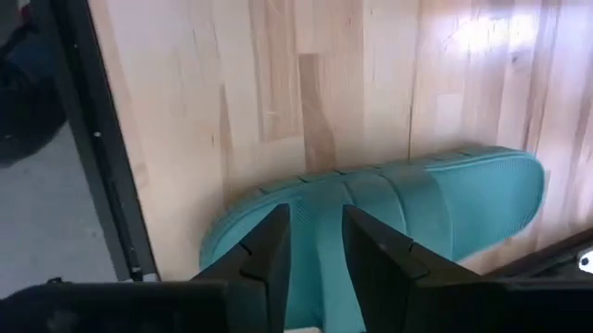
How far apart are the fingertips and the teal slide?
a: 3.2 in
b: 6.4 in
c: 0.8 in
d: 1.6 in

b: 6.4 in

